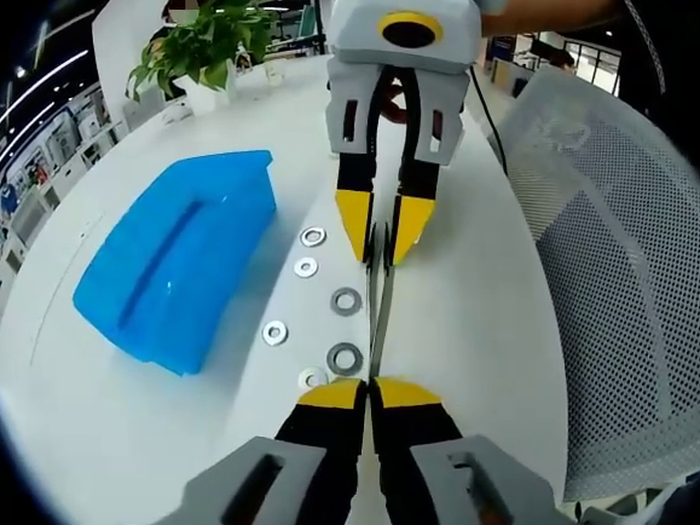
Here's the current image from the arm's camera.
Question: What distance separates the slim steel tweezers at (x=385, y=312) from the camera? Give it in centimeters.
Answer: 14.8 cm

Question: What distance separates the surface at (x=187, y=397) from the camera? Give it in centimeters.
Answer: 11.5 cm

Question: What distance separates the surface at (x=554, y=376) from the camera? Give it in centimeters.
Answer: 10.7 cm

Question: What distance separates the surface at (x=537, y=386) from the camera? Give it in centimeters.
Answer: 10.7 cm

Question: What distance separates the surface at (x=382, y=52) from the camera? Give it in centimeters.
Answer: 9.7 cm

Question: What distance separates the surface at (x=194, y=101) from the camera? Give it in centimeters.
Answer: 48.2 cm

